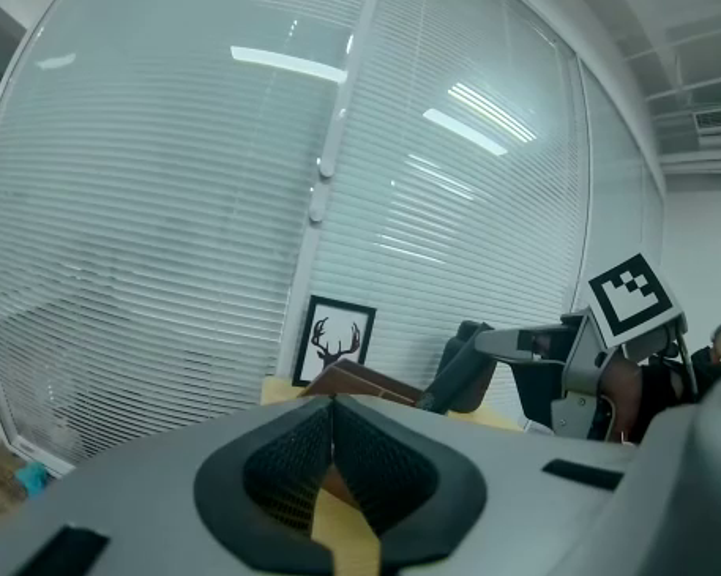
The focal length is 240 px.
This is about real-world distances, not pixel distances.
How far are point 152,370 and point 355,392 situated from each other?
49.6cm

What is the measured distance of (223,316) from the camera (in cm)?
47.4

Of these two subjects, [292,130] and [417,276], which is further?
[417,276]

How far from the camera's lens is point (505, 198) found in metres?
0.667

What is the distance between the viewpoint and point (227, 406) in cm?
50.9

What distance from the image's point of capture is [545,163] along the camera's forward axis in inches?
28.00

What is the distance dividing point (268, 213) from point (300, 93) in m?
0.297

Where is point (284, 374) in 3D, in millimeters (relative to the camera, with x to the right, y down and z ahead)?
(-169, 201, 511)

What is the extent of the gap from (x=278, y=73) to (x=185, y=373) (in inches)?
29.41

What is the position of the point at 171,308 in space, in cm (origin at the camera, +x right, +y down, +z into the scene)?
(-41.6, 5.1, 43.3)

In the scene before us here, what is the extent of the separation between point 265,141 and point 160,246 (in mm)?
329

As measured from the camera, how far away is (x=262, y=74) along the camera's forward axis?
1.310 feet

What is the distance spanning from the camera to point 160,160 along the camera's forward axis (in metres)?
0.368

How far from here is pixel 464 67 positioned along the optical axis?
548mm

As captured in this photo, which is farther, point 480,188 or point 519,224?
point 519,224

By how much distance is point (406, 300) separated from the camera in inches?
24.11

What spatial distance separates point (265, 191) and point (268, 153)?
86mm

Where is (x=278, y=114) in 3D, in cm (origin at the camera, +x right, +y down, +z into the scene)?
(-17.6, -38.7, 43.3)

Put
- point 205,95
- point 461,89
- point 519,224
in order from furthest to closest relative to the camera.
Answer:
point 519,224 → point 461,89 → point 205,95

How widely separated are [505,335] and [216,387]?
590mm

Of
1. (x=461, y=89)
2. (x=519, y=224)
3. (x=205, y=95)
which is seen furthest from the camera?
(x=519, y=224)

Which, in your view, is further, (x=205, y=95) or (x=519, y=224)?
(x=519, y=224)

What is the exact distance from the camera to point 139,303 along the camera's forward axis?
15.99 inches
